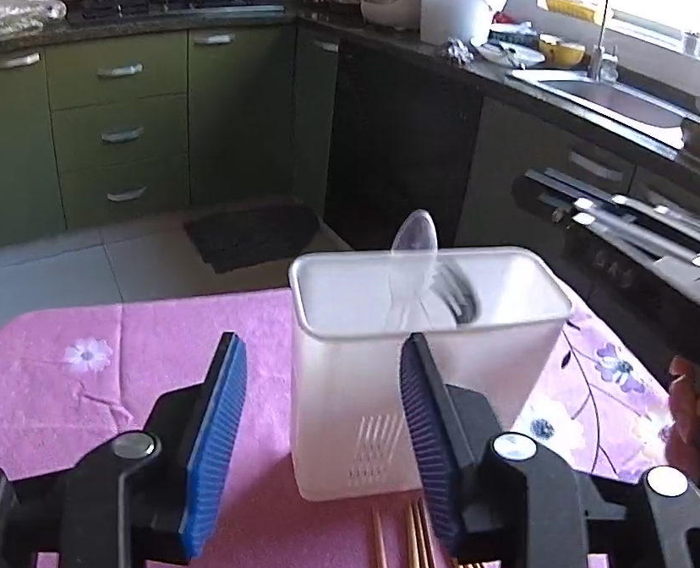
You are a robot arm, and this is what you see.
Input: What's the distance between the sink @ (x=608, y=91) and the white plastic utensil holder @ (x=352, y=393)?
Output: approx. 1.288 m
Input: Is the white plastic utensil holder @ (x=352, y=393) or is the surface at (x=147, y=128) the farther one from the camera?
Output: the surface at (x=147, y=128)
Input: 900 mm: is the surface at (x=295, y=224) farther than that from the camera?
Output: yep
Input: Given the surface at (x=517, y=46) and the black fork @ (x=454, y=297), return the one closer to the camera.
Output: the black fork @ (x=454, y=297)
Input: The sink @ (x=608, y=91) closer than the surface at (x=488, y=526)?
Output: nope
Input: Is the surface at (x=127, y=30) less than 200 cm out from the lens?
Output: yep
